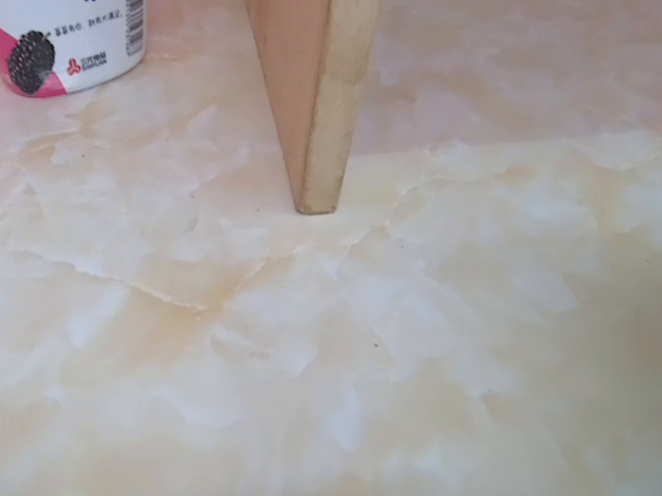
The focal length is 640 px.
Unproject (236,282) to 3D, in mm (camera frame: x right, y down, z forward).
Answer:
(-32, 11, 206)

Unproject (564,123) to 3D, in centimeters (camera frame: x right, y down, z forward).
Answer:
(8.7, -4.5, 27.7)

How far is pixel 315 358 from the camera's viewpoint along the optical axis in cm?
19.3

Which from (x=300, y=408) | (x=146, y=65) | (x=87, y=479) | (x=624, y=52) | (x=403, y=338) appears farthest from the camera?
(x=624, y=52)

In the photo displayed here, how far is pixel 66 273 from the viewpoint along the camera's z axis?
0.198 meters

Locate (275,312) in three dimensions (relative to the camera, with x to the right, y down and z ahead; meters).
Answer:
(-0.019, 0.019, 0.201)

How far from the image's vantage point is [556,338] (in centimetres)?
21.1

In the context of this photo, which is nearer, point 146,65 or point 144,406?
point 144,406

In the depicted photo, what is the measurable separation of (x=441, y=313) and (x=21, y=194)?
0.493 ft

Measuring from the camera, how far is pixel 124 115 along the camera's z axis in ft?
0.811

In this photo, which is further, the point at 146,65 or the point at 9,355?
the point at 146,65

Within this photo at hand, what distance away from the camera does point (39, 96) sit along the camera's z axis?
24.6 centimetres

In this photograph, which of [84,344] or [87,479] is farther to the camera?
[84,344]

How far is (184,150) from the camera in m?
0.240

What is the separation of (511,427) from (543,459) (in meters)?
0.011

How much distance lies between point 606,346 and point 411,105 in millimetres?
114

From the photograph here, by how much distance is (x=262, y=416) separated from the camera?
0.179 metres

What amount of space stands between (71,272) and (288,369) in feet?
0.256

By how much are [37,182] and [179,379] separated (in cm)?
9.4

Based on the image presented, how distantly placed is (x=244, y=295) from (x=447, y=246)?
0.071 metres

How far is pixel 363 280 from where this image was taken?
0.703 ft

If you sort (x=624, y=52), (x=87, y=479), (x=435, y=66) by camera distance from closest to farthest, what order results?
(x=87, y=479) → (x=435, y=66) → (x=624, y=52)

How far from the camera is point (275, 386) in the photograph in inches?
7.28
